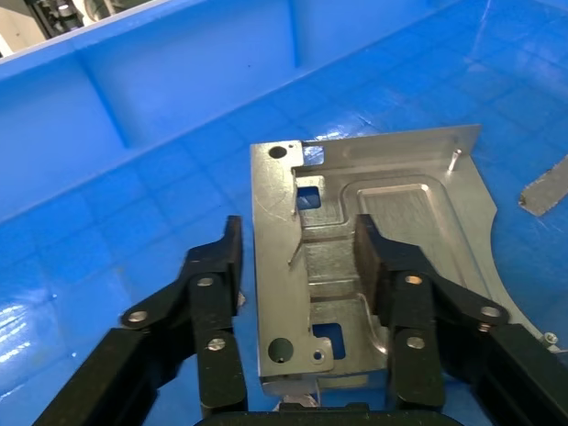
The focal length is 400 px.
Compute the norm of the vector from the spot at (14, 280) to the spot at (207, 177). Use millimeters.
Straight line: 144 mm.

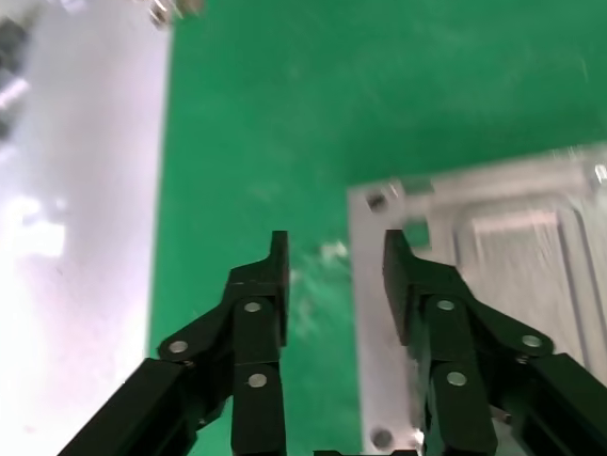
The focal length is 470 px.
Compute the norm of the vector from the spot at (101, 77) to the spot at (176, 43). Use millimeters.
Straight line: 232 mm.

